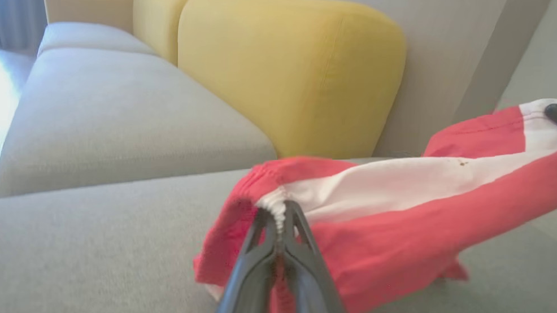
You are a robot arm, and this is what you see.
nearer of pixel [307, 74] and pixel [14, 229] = Pixel [14, 229]
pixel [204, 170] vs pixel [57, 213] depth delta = 29.9 centimetres
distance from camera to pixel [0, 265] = 21.7 centimetres
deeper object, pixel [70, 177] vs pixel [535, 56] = Pixel [535, 56]
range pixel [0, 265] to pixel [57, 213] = 8.3 centimetres
